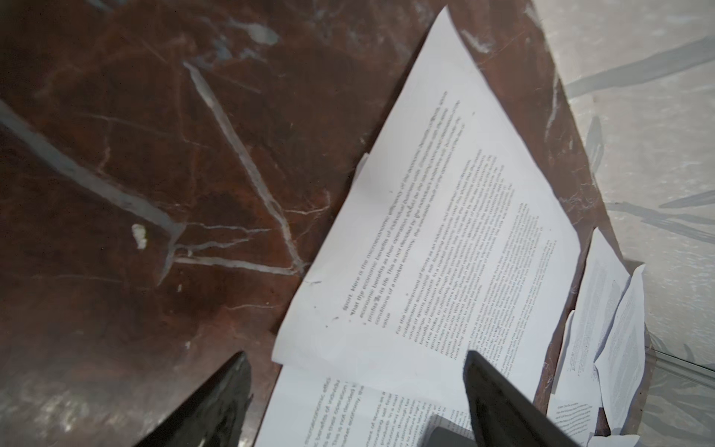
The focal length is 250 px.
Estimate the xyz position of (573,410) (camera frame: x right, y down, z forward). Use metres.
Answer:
(0.301, 0.243, 0.347)

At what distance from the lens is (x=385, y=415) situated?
0.164m

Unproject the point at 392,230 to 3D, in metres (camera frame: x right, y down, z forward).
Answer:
(0.022, 0.005, 0.153)

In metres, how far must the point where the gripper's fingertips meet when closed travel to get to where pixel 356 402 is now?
0.075

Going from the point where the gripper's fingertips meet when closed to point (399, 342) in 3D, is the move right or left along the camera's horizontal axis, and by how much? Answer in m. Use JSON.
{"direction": "right", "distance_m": 0.028}

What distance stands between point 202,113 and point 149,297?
6.9cm

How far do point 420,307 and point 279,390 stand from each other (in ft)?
0.318

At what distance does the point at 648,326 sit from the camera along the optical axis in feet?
1.901

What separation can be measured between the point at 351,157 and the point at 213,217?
0.071 meters

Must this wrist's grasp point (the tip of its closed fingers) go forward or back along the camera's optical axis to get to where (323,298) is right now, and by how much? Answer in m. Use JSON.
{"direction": "forward", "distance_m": 0.038}

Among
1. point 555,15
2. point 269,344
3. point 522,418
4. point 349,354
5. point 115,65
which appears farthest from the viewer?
point 555,15

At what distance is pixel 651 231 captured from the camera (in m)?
0.378

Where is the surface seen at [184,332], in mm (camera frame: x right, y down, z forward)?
(-70, 42, 102)

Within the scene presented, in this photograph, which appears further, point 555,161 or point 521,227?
point 555,161

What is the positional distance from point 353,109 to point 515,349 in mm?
259

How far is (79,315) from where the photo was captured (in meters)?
0.086

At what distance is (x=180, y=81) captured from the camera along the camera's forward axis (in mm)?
95

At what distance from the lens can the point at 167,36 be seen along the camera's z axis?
9.1 centimetres

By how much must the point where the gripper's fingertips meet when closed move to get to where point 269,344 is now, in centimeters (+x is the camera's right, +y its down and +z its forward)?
(-4.1, 0.4, 2.7)

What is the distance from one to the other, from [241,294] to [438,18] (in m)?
0.187

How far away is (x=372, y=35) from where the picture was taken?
0.135 meters

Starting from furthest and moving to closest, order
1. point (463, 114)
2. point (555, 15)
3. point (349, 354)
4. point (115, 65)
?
point (555, 15) > point (463, 114) > point (349, 354) > point (115, 65)

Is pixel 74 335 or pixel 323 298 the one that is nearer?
pixel 74 335

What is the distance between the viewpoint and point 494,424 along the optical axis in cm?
7.5

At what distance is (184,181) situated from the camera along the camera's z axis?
9.8 centimetres

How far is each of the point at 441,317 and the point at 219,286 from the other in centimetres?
14.8
